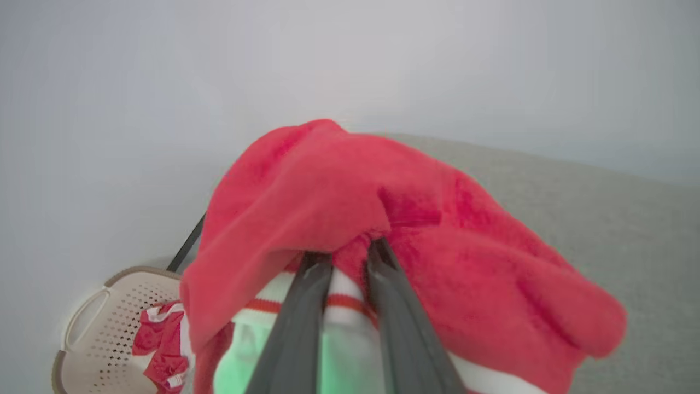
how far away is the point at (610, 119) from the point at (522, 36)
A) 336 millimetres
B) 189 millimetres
B) 189 millimetres

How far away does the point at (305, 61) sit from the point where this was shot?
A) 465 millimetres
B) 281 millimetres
A) 465 millimetres

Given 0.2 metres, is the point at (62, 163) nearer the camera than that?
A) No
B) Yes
A) No

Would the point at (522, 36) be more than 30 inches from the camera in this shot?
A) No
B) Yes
A) No

